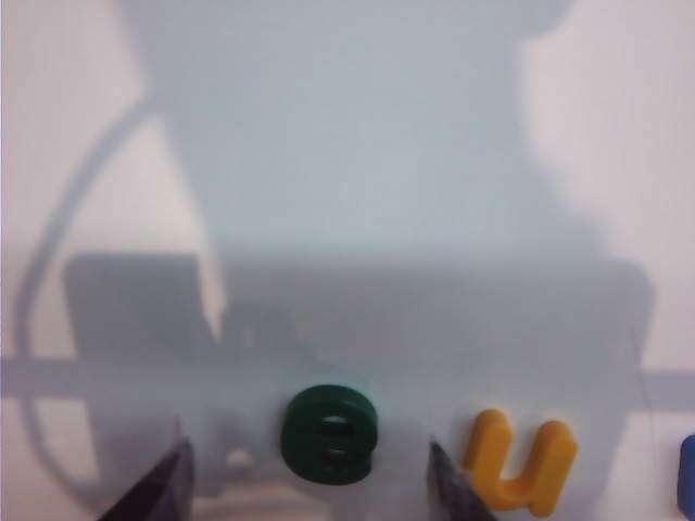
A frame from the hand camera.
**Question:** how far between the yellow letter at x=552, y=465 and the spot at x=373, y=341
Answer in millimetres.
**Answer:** 50mm.

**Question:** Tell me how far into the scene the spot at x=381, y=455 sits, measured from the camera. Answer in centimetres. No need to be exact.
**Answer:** 12cm.

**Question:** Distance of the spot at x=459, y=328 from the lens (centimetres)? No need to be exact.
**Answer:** 11cm.

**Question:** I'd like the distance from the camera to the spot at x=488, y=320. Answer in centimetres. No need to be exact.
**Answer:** 11cm.

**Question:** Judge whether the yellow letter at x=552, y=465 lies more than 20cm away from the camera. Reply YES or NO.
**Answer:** NO.

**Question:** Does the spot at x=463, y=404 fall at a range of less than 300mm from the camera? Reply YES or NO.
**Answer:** YES.

